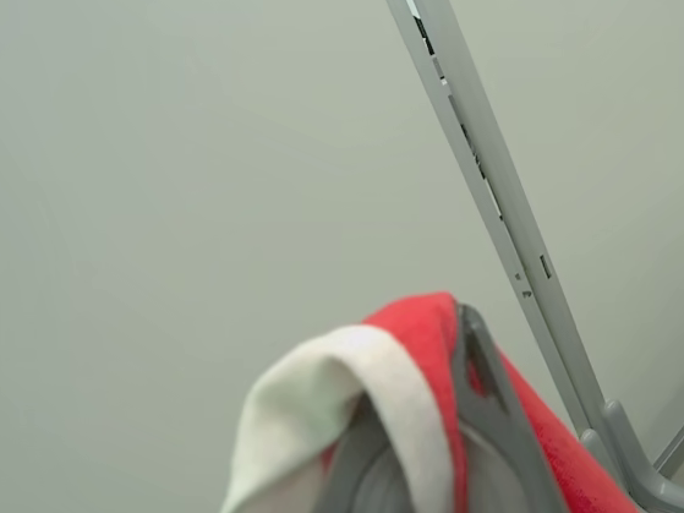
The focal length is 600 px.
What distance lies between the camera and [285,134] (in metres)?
0.649

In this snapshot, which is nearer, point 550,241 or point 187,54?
point 187,54

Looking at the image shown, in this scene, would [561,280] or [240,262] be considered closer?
[240,262]

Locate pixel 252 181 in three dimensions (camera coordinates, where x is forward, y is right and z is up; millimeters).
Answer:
(631, -87, 74)

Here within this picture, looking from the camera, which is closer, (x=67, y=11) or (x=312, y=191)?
(x=67, y=11)

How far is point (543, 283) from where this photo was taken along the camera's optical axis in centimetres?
82.0

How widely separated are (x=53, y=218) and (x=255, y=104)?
21.7cm

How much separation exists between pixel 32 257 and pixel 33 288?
0.026 meters

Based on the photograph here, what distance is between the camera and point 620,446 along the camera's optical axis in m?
0.870

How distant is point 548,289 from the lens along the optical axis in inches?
32.46

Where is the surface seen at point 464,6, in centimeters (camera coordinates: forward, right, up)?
(76.1, 15.4, 30.8)

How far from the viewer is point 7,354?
52.3 centimetres

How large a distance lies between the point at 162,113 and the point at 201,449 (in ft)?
1.065

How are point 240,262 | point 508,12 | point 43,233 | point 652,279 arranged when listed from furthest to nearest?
point 652,279 → point 508,12 → point 240,262 → point 43,233

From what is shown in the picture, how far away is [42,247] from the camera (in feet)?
1.761

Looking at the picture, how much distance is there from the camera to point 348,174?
68.5 cm

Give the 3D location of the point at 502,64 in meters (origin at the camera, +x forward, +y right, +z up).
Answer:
(0.789, 0.211, 0.251)

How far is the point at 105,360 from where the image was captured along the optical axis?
560 mm

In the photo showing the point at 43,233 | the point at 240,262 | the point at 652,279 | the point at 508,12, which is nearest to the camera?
the point at 43,233

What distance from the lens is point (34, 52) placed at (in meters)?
0.537

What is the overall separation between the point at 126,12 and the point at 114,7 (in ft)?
0.033

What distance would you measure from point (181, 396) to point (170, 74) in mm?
302

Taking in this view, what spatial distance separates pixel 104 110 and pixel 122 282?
14.9 centimetres
